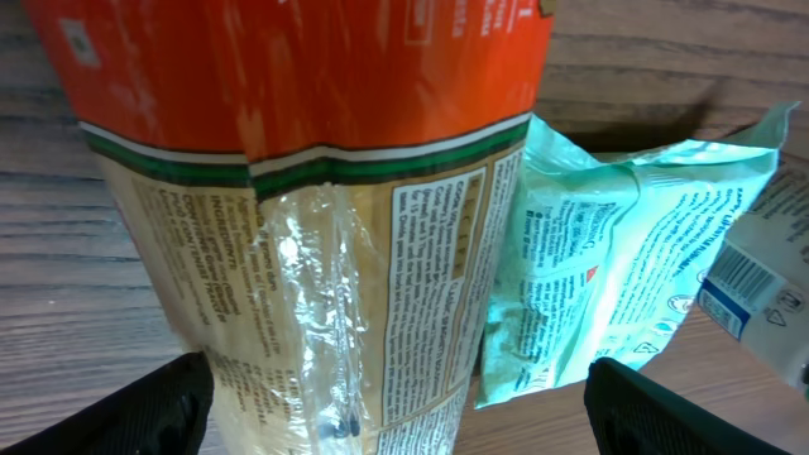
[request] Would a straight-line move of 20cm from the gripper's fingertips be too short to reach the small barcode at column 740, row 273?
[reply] no
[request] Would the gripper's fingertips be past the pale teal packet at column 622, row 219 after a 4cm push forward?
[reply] yes
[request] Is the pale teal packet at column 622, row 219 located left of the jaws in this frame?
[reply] no
